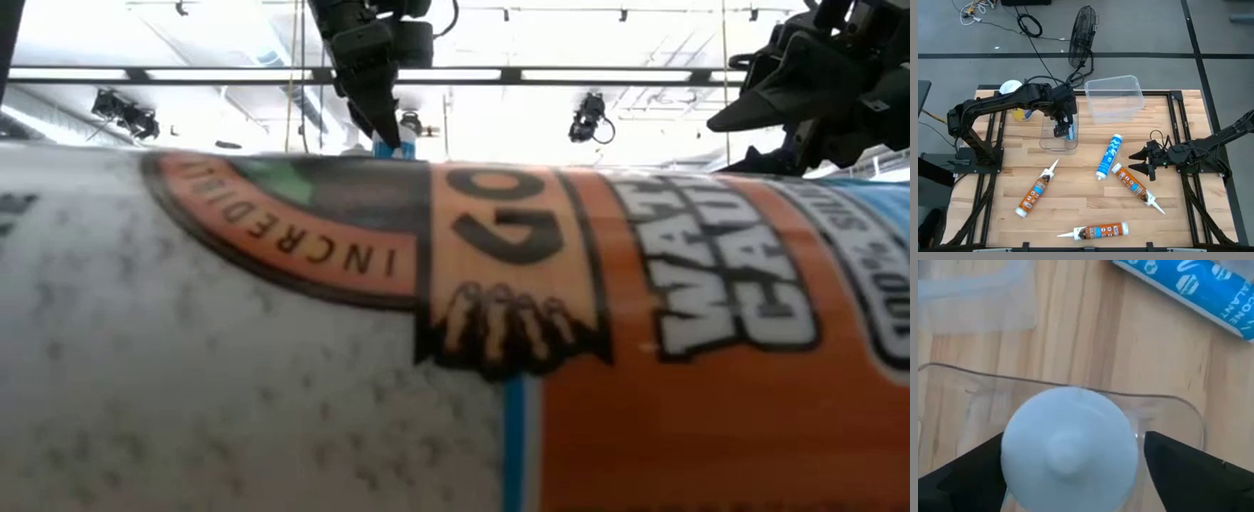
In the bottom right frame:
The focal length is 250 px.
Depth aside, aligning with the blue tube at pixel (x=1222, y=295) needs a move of 158 mm to the right and 71 mm up.
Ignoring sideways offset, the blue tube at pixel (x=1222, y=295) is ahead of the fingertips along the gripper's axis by 180 mm.
